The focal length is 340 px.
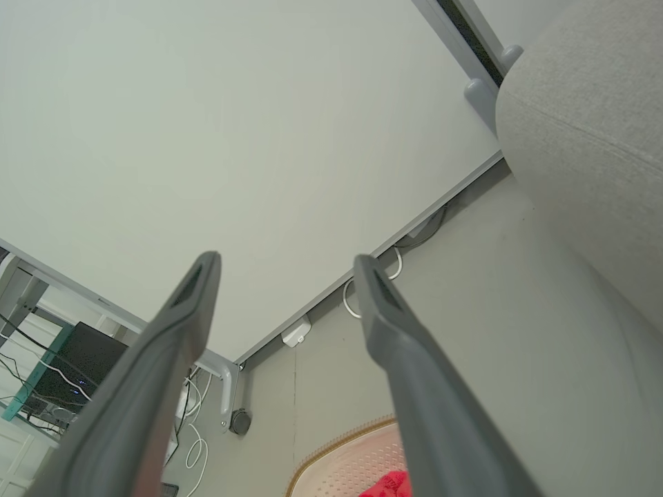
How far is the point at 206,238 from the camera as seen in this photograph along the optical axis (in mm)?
775

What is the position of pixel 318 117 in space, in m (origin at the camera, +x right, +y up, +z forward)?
(-0.026, 0.255, 0.658)

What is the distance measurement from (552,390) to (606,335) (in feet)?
0.34

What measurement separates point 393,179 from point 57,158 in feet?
2.32

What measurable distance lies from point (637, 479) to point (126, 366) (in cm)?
55.1

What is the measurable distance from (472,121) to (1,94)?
916mm

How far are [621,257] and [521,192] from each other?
1.627 ft

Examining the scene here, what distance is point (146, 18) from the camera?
20.69 inches

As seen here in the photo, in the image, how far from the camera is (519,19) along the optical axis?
2.008ft

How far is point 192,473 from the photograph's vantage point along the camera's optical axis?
97.6cm

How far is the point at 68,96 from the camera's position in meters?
0.57

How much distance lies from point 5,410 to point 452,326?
1858 mm

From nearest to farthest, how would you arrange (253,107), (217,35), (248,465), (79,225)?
(217,35), (253,107), (79,225), (248,465)

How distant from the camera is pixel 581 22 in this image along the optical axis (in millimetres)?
335

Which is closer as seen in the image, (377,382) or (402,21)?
(402,21)

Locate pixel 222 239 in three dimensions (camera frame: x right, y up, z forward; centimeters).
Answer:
(-26.0, 2.0, 78.2)

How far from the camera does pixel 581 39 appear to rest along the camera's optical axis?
12.61 inches

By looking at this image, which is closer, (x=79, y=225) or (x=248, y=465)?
(x=79, y=225)

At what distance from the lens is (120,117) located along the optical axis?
23.74 inches

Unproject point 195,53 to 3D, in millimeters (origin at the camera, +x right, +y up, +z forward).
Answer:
(-240, 346, 566)

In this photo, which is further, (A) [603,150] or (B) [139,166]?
(B) [139,166]

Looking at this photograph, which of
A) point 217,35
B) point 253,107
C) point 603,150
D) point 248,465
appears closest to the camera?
point 603,150

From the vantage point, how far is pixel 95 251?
0.76 m
